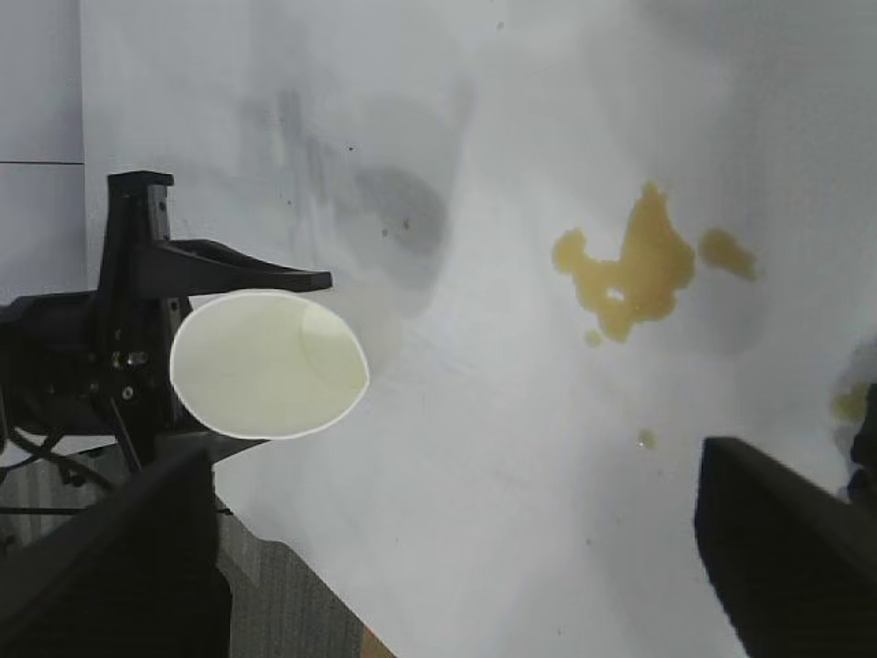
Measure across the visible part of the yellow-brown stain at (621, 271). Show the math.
Physical size ≈ 5.3 cm
Edges: (578, 298), (679, 236)
Size in pixels = √((679 - 578)² + (298 - 236)²) = 119 px
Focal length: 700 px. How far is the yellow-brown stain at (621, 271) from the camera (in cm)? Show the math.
Distance = focal length × physical size / size in pixels = 700 × 5.3 / 119 = 31.2 cm
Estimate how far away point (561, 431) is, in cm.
33.4
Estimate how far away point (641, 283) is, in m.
0.293
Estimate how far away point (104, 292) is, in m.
0.288
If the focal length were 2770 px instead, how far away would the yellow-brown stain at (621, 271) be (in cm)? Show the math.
Distance = focal length × physical size / size in pixels = 2770 × 5.3 / 119 = 123.4 cm
